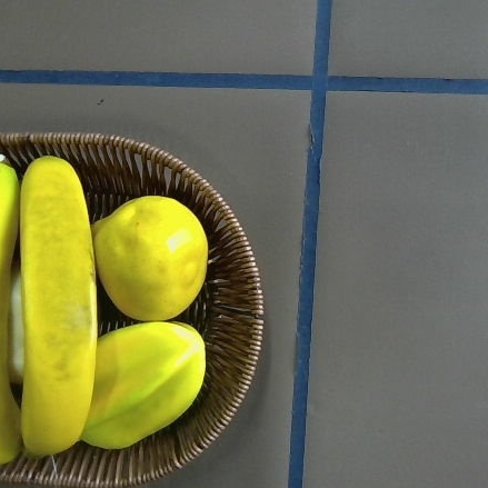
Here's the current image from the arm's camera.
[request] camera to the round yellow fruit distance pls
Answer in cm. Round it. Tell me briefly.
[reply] Somewhere near 29 centimeters.
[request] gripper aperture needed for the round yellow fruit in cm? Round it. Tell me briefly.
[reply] 7 centimeters
